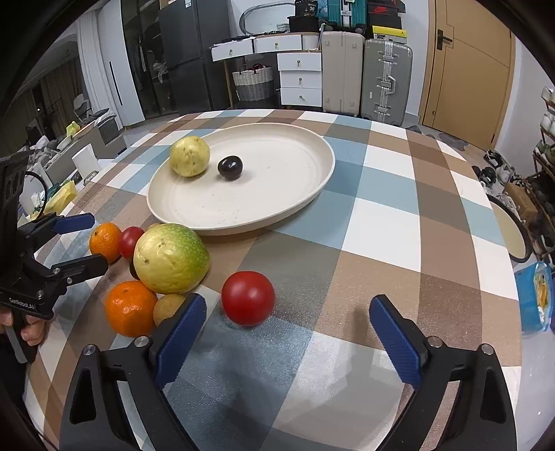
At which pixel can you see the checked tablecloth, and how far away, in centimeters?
(382, 222), 17.2 centimeters

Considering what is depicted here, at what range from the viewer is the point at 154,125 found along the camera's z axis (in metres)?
2.04

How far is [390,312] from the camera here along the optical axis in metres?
0.09

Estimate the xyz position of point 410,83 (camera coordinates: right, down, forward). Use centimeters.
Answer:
(111.7, -142.1, 128.5)

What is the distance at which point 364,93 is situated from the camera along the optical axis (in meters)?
1.21

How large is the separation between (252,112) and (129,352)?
45.2 centimetres

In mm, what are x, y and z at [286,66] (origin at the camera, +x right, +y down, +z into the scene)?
(-6, -1336, 1228)

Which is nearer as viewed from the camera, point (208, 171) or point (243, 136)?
point (208, 171)

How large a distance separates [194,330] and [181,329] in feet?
0.05

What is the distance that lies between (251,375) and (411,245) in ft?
0.50

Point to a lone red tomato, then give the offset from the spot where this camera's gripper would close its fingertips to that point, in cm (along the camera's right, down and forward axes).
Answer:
(248,298), offset (-2.2, -0.6, -2.1)

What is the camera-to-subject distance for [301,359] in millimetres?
110

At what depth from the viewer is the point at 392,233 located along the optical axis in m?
0.16

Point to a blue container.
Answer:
(534,298)

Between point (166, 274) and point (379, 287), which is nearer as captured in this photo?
point (166, 274)

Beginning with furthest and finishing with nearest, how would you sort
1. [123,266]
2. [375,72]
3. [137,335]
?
[375,72]
[123,266]
[137,335]

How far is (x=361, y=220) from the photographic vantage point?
0.17 metres

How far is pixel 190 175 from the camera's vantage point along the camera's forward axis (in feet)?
0.69

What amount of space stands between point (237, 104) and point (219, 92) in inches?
9.48

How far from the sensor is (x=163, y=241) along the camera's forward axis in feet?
0.36

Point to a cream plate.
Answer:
(278, 208)
